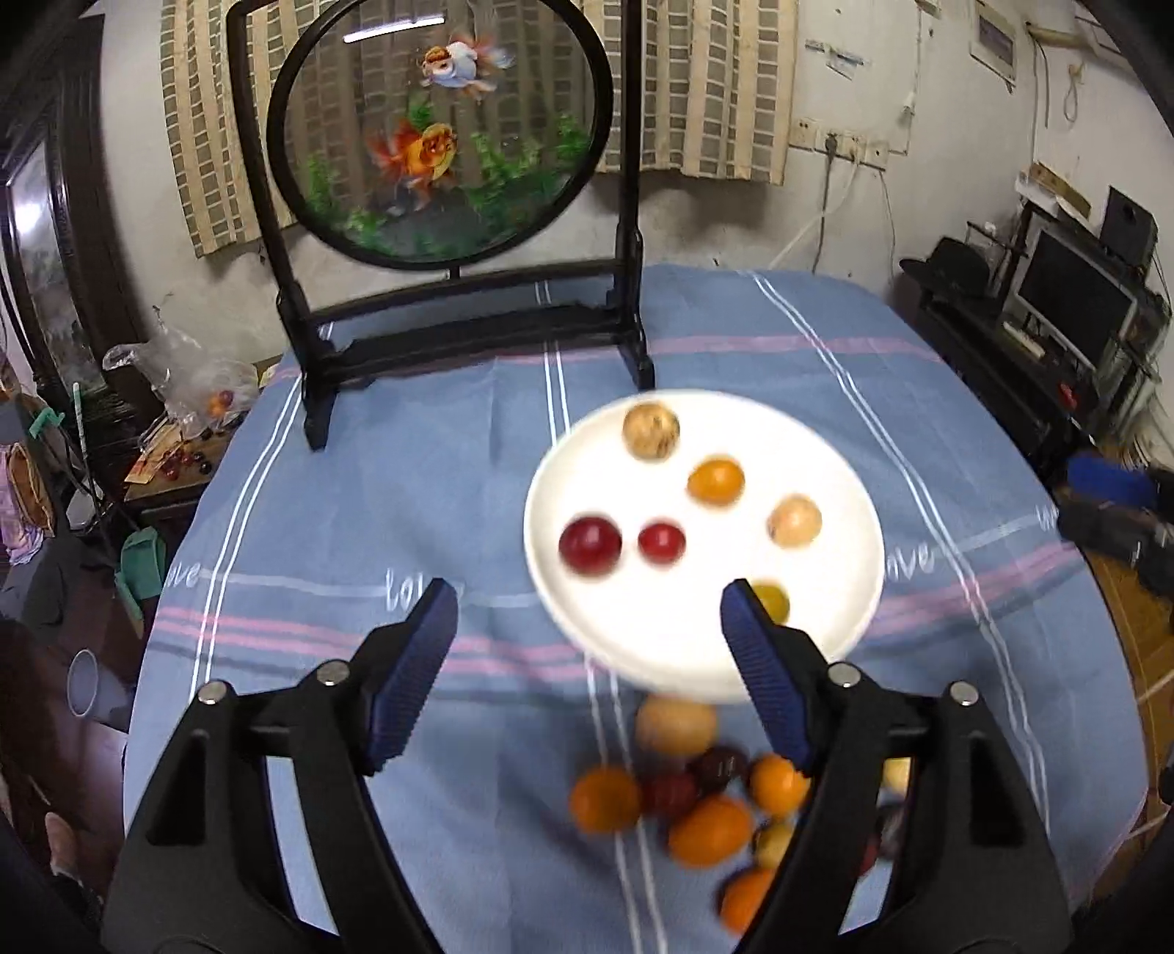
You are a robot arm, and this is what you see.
Fingers open to 81 millimeters. Is the larger red fruit at pixel (588, 544) too wide for them?
Nope

As the camera sees it, how much left or right, up or down, and forward or back does the white plate at pixel (650, 621) need to travel to get to the speckled tan fruit at pixel (670, 726)? [mm] Count left and up and forward as positive.
[-4, -39, -66]

Vertically in the image, from the speckled tan fruit at pixel (670, 726) to the larger red fruit at pixel (588, 544): up or down?
up

